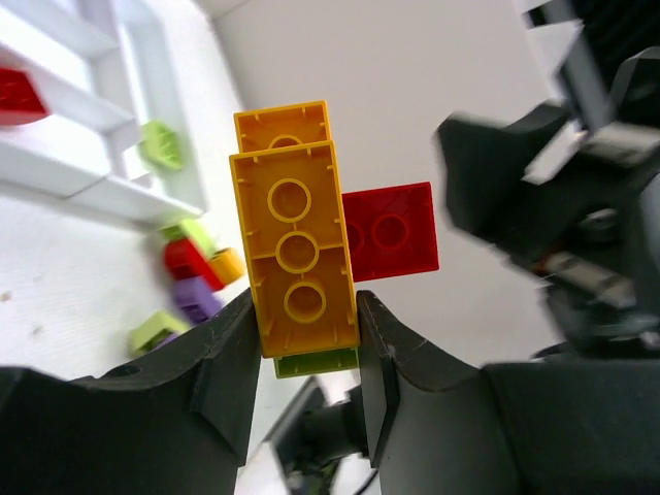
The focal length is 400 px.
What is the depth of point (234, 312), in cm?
11.7
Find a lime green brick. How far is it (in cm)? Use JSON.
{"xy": [159, 146], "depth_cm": 40.6}
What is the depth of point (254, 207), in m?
0.129
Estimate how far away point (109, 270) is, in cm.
31.9
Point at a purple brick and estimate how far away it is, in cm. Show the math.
Pixel: (196, 299)
Endpoints: (181, 308), (209, 288)
Span in pixels = sqrt((209 - 181)^2 + (308 - 288)^2) = 34 px
Real span ≈ 3.3 cm
Distance = focal length * real span / span in pixels = 400 * 3.3 / 34 = 38.8 cm
